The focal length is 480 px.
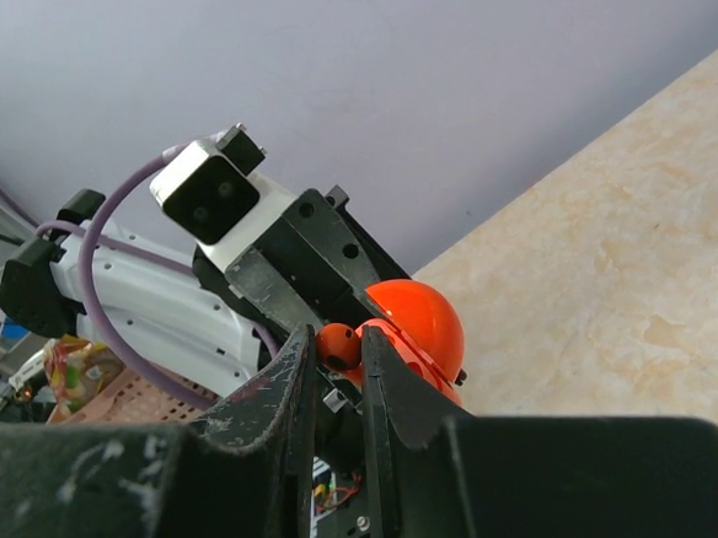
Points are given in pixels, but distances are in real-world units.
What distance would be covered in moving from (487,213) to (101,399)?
71.8 centimetres

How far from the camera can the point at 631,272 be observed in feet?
1.575

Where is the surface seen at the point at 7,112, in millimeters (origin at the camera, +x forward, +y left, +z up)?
(619, 458, 204)

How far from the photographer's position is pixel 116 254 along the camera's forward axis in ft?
1.247

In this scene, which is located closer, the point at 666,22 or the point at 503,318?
the point at 503,318

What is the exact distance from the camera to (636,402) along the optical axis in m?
0.392

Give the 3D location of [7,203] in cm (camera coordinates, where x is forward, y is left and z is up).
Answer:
(67.5, 49.9, 9.3)

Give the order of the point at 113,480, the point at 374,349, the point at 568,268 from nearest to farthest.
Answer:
the point at 113,480, the point at 374,349, the point at 568,268

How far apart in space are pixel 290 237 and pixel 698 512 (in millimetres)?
221

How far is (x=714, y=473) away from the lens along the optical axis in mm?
32

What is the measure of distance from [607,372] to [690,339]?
0.070 meters

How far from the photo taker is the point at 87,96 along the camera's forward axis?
621 millimetres

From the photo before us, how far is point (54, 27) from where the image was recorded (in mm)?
578

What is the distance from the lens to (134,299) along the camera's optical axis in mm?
391

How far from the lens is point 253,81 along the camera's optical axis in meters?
0.636

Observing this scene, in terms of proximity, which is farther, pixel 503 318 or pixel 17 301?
pixel 503 318

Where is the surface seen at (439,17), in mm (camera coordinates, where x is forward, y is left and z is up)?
(622, -105, 327)

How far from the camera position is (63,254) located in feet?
1.244

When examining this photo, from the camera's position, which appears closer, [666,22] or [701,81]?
[701,81]

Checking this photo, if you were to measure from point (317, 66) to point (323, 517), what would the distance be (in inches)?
21.72

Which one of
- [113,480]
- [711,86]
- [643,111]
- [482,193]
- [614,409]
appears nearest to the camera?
[113,480]

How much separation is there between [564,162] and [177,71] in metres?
0.540

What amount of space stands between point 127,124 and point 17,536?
714mm
